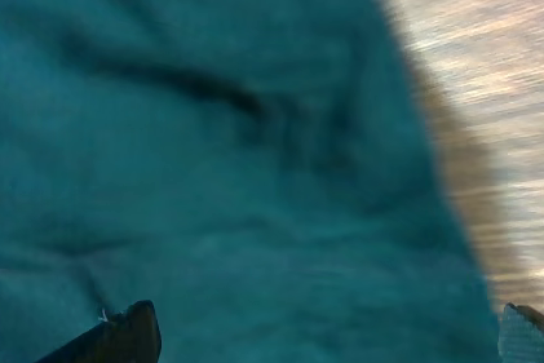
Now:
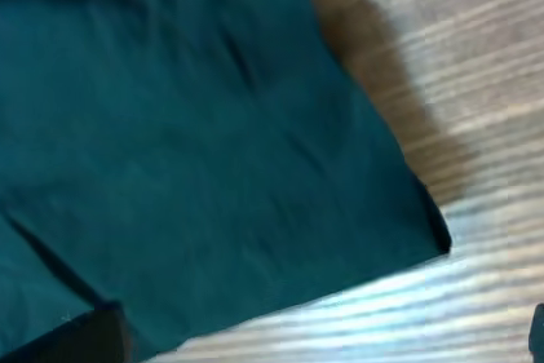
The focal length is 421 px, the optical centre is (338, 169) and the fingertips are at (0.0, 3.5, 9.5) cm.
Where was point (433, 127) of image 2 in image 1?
[522, 265]
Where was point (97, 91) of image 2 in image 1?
[200, 171]
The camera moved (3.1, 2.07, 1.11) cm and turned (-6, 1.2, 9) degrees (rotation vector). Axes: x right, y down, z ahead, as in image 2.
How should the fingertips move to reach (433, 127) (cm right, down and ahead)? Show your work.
Match in image 1: (522, 265)
Lens distortion: small
Corrected for the turn = (522, 265) rotated by (6, -1.2, -9) degrees = (518, 191)
Shift in x = 518 − 433 = 85 px
Pixels from centre = 518 − 338 = 180 px
Depth = (focal length × move right − pixels from centre × move ahead) / shift = (421 × 3.1 − 180 × 1.11) / 85 = (1305.1 − 199.8) / 85 = 1105.3 / 85 = 13.0 cm
Right of the camera = (x − centre x) × depth / focal length = (433 − 338) × 13.0 / 421 = 2.9 cm
Down from the camera = (y − centre y) × depth / focal length = (127 − 169) × 13.0 / 421 = -1.3 cm
From the fingertips = (right, down, depth) − fingertips = (2.9, -1.3, 13.0) − (0.0, 3.5, 9.5) = (2.9, -4.8, 3.5) cm
Would the fingertips close on that exact spot? no
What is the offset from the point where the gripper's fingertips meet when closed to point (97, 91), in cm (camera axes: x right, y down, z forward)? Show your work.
Match in image 1: (200, 171)
Lens distortion: small
Corrected for the turn = (200, 171) rotated by (6, -1.2, -9) degrees = (188, 149)
Shift in x = 188 − 97 = 91 px
Pixels from centre = 188 − 338 = -150 px
Depth = (focal length × move right − pixels from centre × move ahead) / shift = (421 × 3.1 − (-150) × 1.11) / 91 = (1305.1 − (-166.5)) / 91 = 1471.6 / 91 = 16.2 cm
Right of the camera = (x − centre x) × depth / focal length = (97 − 338) × 16.2 / 421 = -9.3 cm
Down from the camera = (y − centre y) × depth / focal length = (91 − 169) × 16.2 / 421 = -3.0 cm
From the fingertips = (right, down, depth) − fingertips = (-9.3, -3.0, 16.2) − (0.0, 3.5, 9.5) = (-9.3, -6.5, 6.7) cm
Would the fingertips close on that exact spot? no
